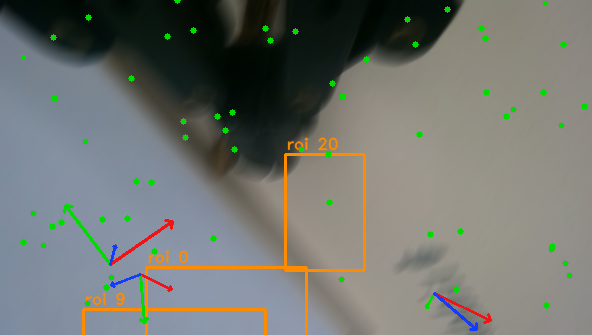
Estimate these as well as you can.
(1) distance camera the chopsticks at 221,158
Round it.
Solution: It's 11 cm away.
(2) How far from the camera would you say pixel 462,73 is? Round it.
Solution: The camera is 11 cm from pixel 462,73.
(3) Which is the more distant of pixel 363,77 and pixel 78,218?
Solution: That would be pixel 78,218.
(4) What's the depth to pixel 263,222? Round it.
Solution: It's about 12 cm away.
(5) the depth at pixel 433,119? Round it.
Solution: That's 11 cm.
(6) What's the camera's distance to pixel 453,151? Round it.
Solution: The camera is 12 cm from pixel 453,151.
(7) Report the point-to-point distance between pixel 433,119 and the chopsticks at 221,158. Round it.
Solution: roughly 8 cm
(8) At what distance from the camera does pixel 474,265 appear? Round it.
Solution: Estimated at 14 cm.
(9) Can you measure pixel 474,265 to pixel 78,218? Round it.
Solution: I get 18 cm.
